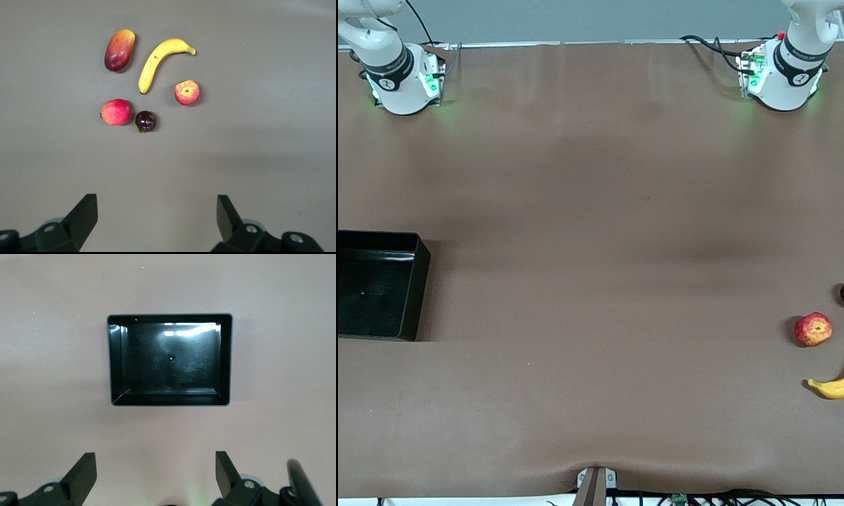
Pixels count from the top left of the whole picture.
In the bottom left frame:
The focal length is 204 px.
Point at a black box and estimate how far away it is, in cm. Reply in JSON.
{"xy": [118, 359], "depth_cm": 60.4}
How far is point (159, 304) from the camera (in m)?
0.600
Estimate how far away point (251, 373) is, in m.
0.620
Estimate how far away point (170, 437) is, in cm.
66.8
